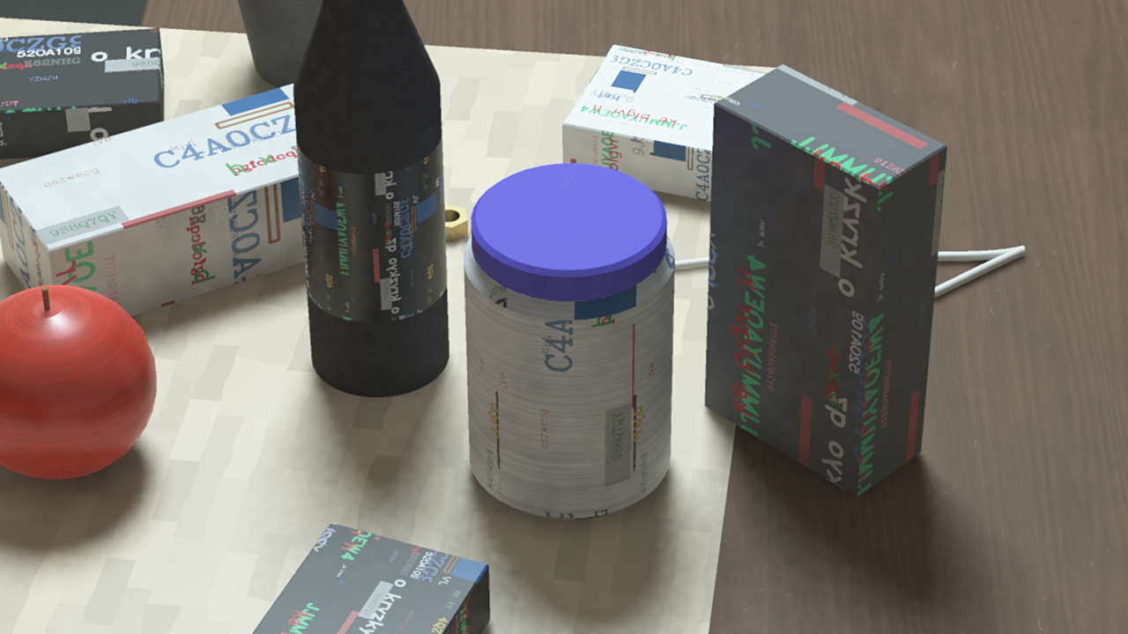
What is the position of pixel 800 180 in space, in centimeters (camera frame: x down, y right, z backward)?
(-5.3, 9.2, -116.9)

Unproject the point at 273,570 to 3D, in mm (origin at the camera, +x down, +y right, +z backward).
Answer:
(101, -115, -1197)

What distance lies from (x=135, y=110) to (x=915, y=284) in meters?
0.422

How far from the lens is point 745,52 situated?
1.506 metres

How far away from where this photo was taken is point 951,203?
4.591 feet

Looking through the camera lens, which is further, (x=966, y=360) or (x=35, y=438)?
(x=966, y=360)

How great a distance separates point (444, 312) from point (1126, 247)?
32.0 centimetres

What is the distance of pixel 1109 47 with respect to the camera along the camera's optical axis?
59.38 inches

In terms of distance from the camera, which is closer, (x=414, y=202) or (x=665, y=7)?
(x=414, y=202)

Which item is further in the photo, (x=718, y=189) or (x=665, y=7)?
(x=665, y=7)

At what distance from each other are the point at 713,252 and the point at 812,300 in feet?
0.176

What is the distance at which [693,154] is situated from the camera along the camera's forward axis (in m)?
1.388

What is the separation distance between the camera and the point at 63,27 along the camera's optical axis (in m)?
1.528

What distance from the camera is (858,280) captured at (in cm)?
117.0

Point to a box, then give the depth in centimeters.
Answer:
[161, 206], 131.5 centimeters

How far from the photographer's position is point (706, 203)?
1.400 metres

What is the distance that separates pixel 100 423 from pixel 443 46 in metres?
0.378

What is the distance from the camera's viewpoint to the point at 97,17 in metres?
3.027
